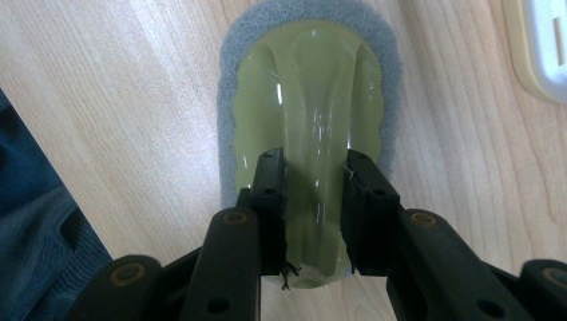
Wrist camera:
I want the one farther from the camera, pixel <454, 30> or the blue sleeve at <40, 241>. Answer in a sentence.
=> Between pixel <454, 30> and the blue sleeve at <40, 241>, the one lying at greater depth is the blue sleeve at <40, 241>.
